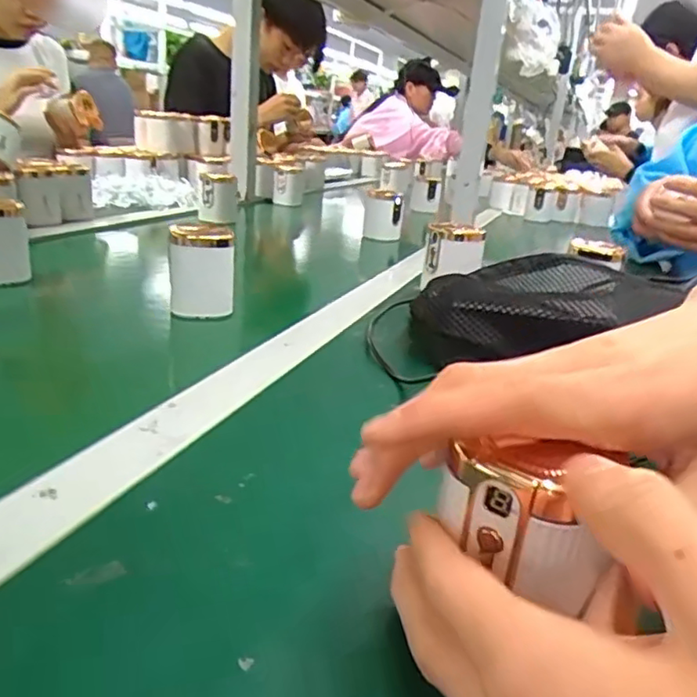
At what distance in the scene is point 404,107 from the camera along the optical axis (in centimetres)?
249.2

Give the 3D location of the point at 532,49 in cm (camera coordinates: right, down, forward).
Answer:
(39.4, -64.1, 133.5)

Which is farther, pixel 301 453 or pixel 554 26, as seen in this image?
pixel 554 26

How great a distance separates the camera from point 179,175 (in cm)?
119.2

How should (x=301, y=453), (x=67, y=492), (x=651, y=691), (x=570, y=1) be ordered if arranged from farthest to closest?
(x=570, y=1)
(x=301, y=453)
(x=67, y=492)
(x=651, y=691)

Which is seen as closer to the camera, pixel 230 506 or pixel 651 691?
pixel 651 691

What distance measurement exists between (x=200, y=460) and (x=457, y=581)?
17.9 cm

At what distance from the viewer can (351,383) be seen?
17.02 inches

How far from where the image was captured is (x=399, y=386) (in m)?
0.424

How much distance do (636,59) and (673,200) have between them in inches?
29.76

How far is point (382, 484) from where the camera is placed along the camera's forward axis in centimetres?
21.0

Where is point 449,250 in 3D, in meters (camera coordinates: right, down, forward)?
(0.102, -0.099, 0.626)

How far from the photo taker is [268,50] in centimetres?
162.8

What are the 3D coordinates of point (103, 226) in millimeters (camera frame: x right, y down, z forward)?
(-349, -174, 886)

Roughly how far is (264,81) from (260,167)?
497mm

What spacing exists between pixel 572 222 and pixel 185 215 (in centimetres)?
78.9

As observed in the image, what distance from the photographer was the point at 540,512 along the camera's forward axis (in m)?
0.185

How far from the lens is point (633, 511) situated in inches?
5.40

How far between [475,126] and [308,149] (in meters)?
0.916

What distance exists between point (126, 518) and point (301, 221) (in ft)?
3.317

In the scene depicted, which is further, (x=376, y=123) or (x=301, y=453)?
(x=376, y=123)

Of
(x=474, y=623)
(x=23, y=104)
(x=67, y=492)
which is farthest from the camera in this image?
(x=23, y=104)

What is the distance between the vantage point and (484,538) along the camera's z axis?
0.650ft
